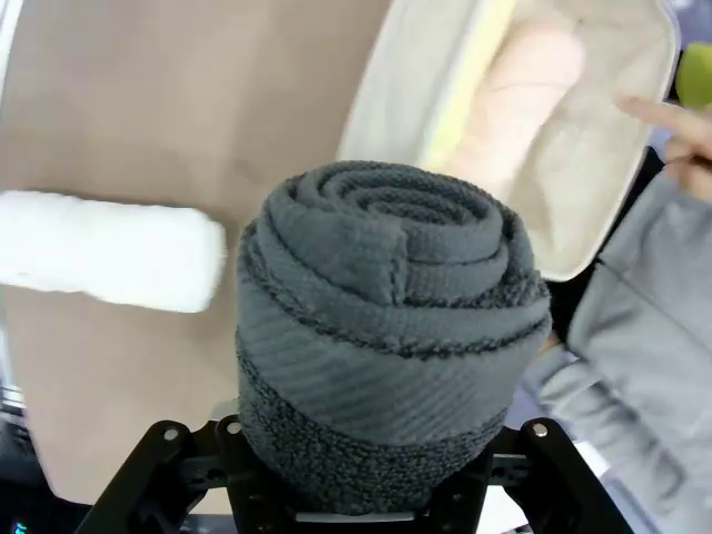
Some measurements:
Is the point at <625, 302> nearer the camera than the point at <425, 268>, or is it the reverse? the point at <425, 268>
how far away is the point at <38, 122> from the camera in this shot 9.8 inches
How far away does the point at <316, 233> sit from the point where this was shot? 2.8 inches
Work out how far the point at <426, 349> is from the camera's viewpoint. 2.8 inches
